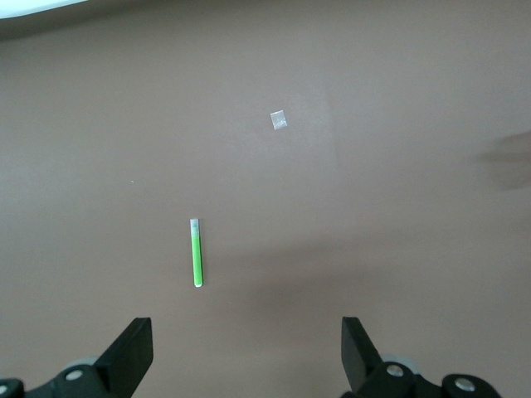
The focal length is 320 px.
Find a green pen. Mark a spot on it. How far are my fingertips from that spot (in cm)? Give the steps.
Where the fingertips would meet: at (247, 324), depth: about 16.4 cm
Green pen: at (194, 223), depth: about 61.2 cm
Forward = object depth - fingertip depth = 61.2 - 16.4 = 44.8 cm
Right of the fingertips: about -12.9 cm
Down from the fingertips: about -2.3 cm
Distance = sqrt(forward^2 + right^2 + down^2) = sqrt(44.8^2 + (-12.9)^2 + (-2.3)^2) = 46.7 cm
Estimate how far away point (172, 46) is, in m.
0.586
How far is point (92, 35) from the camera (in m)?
0.598
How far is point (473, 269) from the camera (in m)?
0.571
